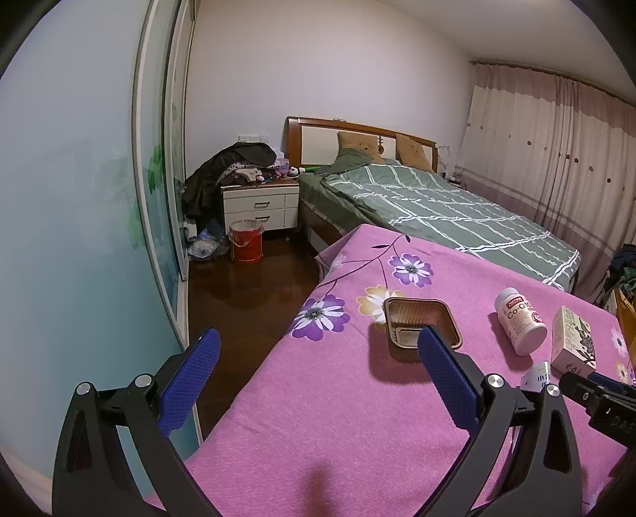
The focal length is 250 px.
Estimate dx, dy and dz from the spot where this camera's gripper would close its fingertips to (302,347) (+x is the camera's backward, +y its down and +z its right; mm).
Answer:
(-74, 40, -11)

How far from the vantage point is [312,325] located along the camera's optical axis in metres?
0.229

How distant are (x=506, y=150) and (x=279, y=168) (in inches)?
110.17

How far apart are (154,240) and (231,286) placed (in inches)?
26.91

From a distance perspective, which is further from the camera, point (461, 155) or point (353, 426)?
point (461, 155)

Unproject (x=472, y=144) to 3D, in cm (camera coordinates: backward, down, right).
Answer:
(-257.2, -161.8, 216.9)

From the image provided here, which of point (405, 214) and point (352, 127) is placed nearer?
point (405, 214)

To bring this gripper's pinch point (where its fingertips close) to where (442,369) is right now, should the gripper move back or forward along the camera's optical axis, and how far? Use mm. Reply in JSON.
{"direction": "back", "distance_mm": 49}

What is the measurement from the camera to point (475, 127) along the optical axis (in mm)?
2450

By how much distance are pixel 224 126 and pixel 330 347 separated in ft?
6.762

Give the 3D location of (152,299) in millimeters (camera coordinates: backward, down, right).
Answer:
(-589, 106, -471)

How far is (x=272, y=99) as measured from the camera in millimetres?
1733

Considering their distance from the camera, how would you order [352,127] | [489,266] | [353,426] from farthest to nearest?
[352,127]
[489,266]
[353,426]

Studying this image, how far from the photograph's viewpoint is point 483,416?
0.049m

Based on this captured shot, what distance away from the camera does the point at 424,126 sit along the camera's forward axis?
2.409 m

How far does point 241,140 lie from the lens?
1784 millimetres

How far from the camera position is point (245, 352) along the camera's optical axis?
41.93 inches

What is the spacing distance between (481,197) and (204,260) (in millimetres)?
2647

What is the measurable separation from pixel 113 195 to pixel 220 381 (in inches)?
33.39

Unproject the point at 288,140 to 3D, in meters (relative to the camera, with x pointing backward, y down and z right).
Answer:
(-1.914, -1.051, -0.229)

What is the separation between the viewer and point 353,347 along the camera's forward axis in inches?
8.21

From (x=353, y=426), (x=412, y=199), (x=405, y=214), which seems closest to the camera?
(x=353, y=426)

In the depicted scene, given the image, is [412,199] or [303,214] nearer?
[412,199]

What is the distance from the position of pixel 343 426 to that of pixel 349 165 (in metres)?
1.886

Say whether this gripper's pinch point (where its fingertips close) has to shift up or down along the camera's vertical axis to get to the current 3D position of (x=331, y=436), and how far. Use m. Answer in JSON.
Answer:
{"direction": "down", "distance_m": 0.083}

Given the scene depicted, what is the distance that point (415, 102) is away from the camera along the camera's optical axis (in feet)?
7.237

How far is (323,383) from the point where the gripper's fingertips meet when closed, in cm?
7.4
